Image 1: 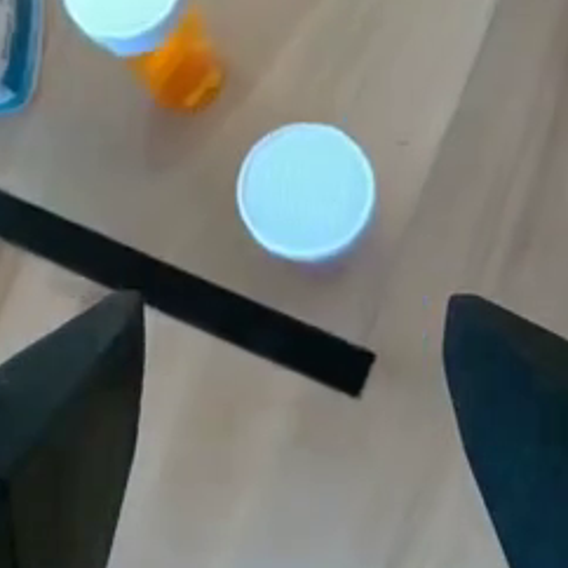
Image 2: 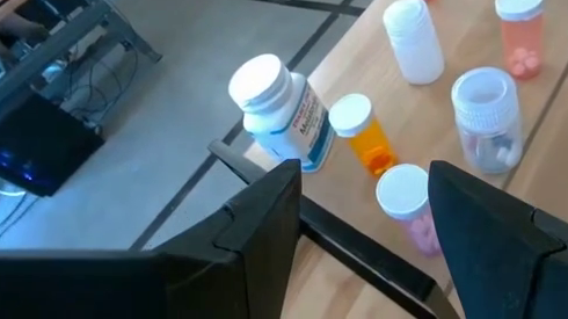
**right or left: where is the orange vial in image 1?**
Left.

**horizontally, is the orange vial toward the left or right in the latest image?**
Right.

